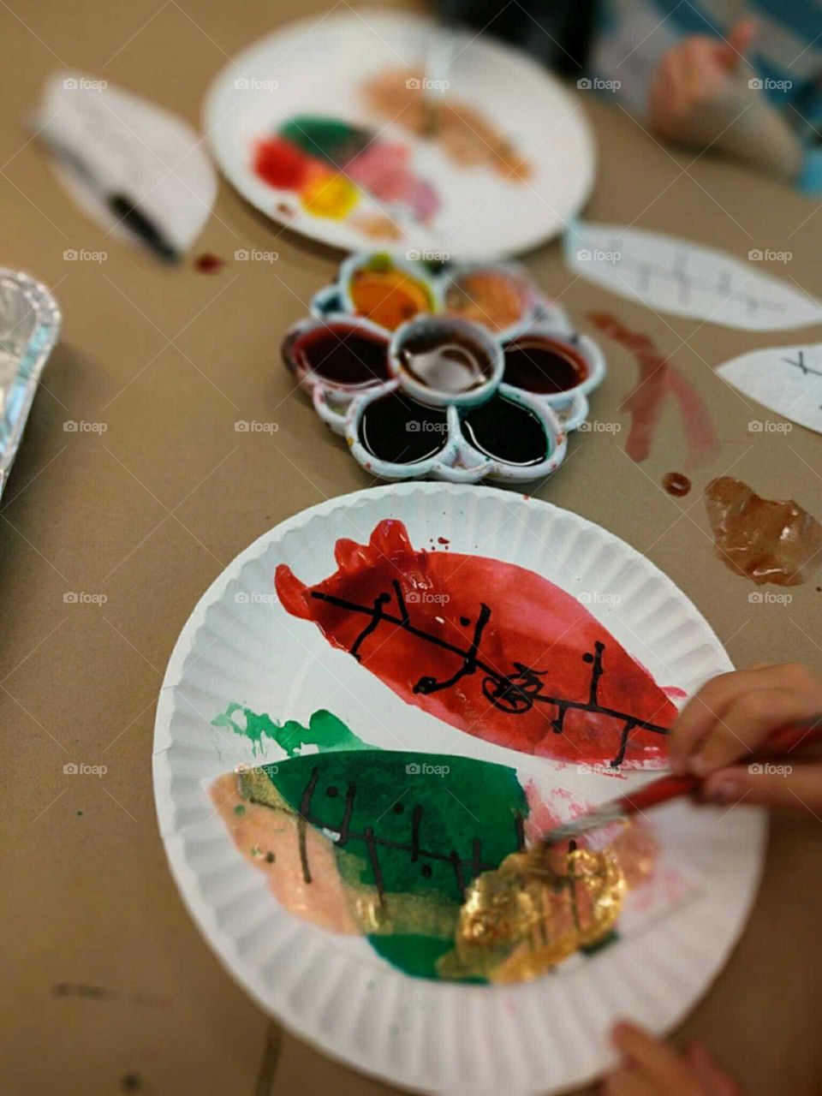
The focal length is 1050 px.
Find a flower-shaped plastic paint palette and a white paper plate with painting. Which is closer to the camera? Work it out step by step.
Flower-shaped plastic paint palette: at (443, 371), depth ≈ 52.7 cm
White paper plate with painting: at (402, 136), depth ≈ 62.9 cm
Depths: 52.7 < 62.9
Closer: flower-shaped plastic paint palette
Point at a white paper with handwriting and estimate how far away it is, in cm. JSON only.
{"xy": [128, 157], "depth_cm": 59.8}
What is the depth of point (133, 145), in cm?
60.4
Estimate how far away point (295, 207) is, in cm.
58.1
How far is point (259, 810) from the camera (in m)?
0.43
